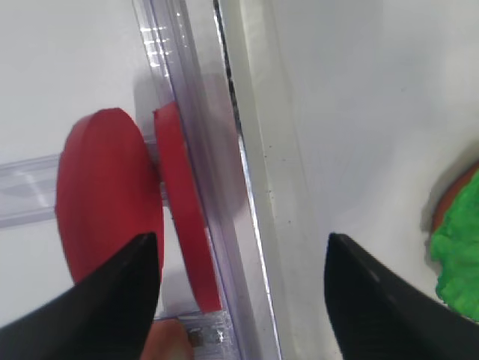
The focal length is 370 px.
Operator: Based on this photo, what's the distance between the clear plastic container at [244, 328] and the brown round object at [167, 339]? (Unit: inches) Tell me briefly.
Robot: Best guess: 2.4 inches.
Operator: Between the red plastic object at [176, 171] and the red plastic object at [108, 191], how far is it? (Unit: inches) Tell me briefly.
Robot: Around 1.1 inches, point to point.
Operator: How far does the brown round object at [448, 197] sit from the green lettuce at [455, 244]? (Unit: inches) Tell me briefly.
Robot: Approximately 0.9 inches.
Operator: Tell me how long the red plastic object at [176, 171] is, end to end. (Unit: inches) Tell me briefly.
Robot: 2.9 inches end to end.
